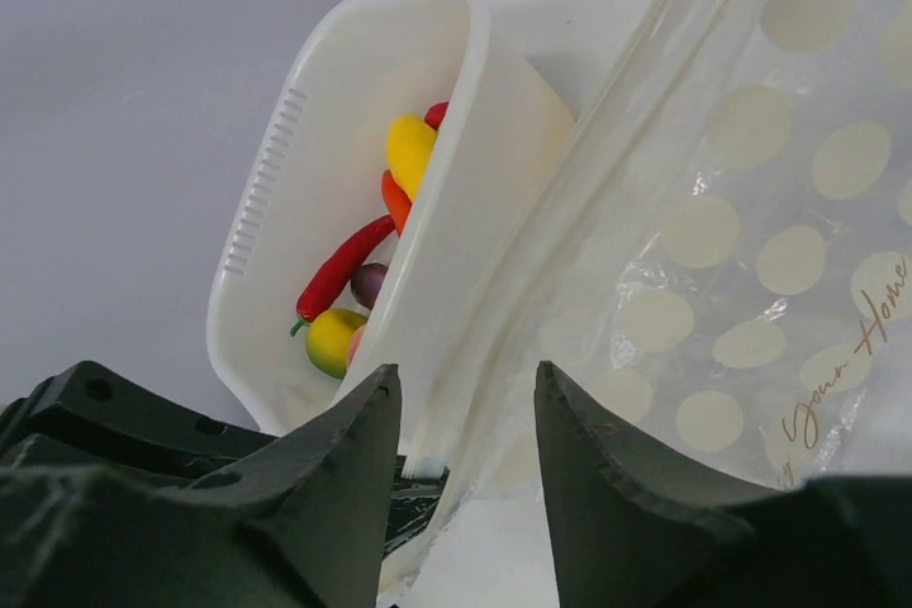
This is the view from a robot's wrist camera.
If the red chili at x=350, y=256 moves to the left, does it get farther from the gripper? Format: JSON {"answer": true}
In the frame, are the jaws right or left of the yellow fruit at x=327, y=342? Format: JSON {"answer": "right"}
